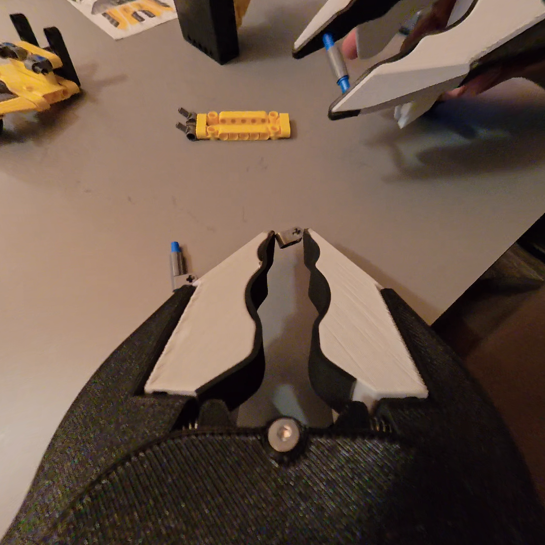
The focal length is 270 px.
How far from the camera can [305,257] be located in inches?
4.99

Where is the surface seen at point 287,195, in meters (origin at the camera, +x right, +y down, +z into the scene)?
(0.011, -0.056, 0.193)

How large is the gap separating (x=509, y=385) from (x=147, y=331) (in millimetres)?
169

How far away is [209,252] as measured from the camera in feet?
0.570

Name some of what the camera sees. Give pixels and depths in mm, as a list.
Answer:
- grey table [71,206]: 187 mm

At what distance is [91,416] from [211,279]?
0.051 metres

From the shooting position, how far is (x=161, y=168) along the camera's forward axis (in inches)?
7.91

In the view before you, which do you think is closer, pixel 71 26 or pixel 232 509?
pixel 232 509

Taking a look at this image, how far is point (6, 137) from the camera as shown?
210 mm

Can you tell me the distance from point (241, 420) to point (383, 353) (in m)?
0.094

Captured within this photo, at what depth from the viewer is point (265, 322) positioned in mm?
157

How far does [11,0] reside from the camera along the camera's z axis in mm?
286

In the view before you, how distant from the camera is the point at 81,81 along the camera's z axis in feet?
0.780

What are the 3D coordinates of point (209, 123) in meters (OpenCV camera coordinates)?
(-0.050, -0.119, 0.216)

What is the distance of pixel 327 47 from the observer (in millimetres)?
132

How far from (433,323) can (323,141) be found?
0.519 ft

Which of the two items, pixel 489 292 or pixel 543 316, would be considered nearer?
pixel 543 316

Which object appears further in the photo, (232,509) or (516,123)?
(516,123)
